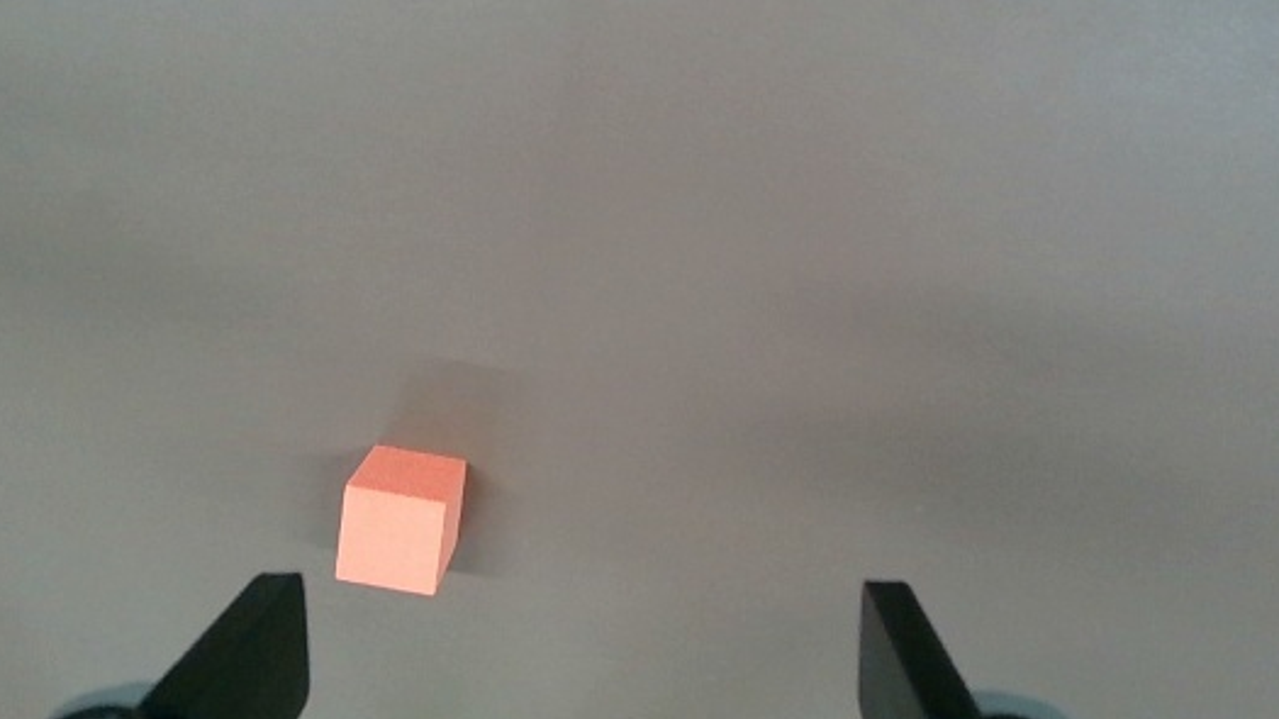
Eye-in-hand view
How wide is the orange block near (x=400, y=493) from the gripper's point of view?
A. 67 millimetres
B. 47 millimetres
C. 136 millimetres
D. 95 millimetres
Answer:
A
Can you tell how far the orange block near (x=400, y=493) is from the camera?
A. 557 millimetres
B. 793 millimetres
C. 1131 millimetres
Answer:
A
